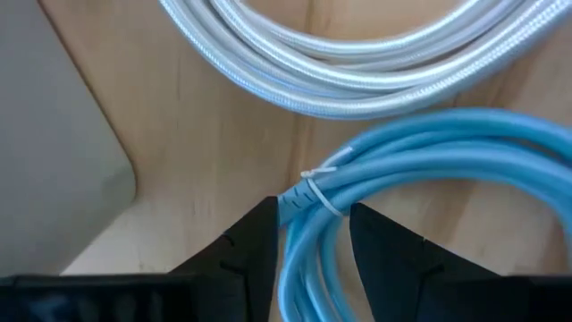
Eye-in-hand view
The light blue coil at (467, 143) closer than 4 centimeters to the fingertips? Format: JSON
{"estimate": false}
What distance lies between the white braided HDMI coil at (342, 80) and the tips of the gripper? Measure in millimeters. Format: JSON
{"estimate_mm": 49}
